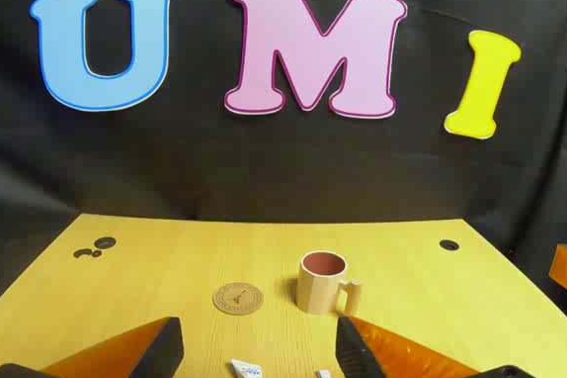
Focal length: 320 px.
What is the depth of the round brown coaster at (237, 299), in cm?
55.8
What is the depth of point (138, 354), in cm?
10.2
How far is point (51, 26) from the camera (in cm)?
47.0
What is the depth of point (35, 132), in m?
0.600
